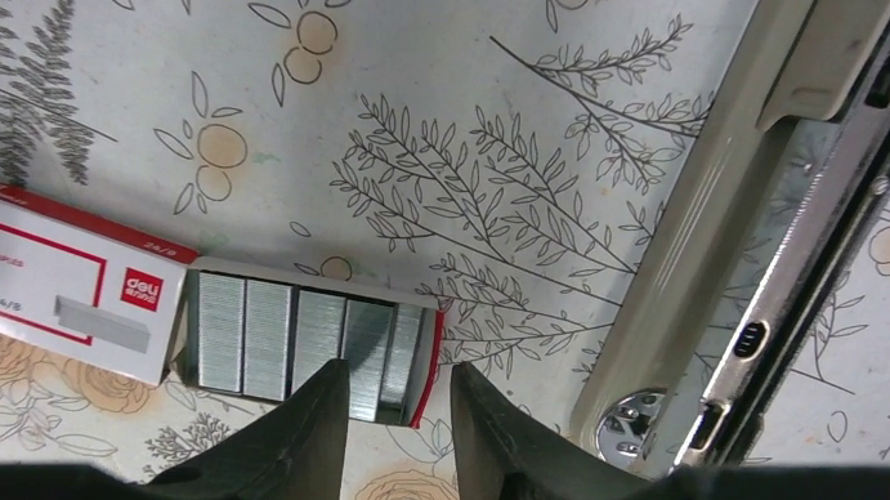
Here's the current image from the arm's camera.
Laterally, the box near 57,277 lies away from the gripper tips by 0.089m to the left.
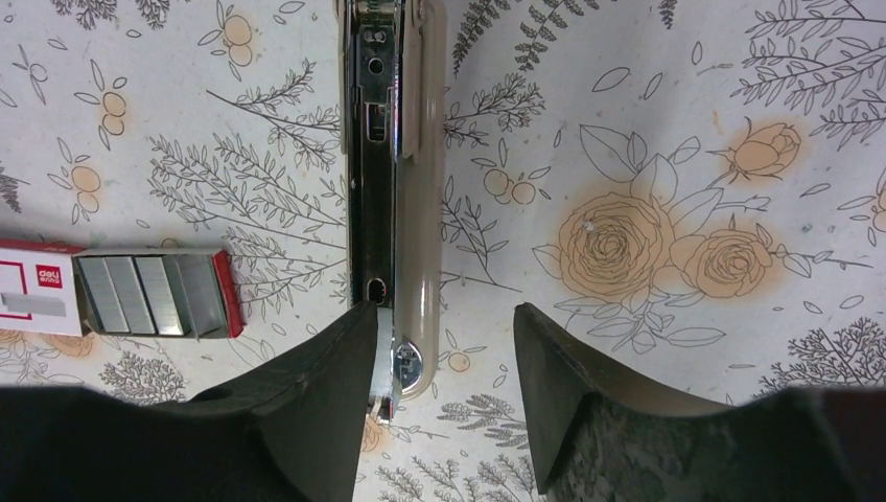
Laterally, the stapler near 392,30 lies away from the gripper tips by 0.014m to the left.
